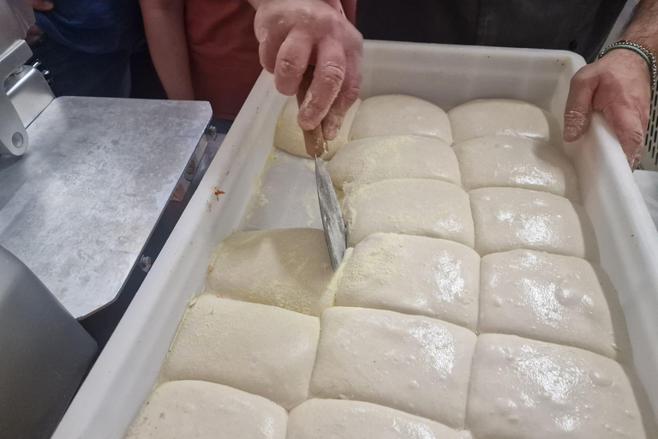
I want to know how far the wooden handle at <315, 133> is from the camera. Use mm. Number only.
506
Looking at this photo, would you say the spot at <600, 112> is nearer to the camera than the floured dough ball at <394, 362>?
No.
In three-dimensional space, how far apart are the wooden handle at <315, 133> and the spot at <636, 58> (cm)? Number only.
36.4
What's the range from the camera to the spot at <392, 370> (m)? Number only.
0.424
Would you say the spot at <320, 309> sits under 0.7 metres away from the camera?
Yes.
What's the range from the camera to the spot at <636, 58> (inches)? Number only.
22.4
